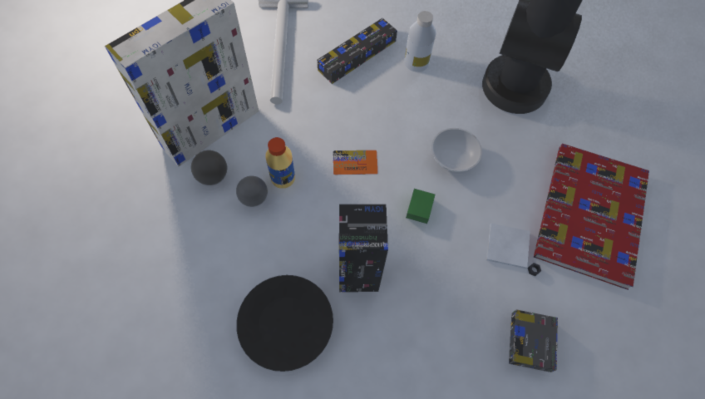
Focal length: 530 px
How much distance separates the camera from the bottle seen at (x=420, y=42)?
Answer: approximately 1.049 m
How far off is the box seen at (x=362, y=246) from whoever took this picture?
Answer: approximately 0.728 m
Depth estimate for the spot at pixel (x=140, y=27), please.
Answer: approximately 0.790 m
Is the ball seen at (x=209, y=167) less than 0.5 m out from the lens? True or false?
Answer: false
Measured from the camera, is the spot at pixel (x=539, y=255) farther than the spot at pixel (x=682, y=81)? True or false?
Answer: false
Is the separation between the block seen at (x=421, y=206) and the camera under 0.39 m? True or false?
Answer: false
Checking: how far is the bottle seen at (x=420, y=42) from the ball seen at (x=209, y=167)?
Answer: approximately 0.479 m
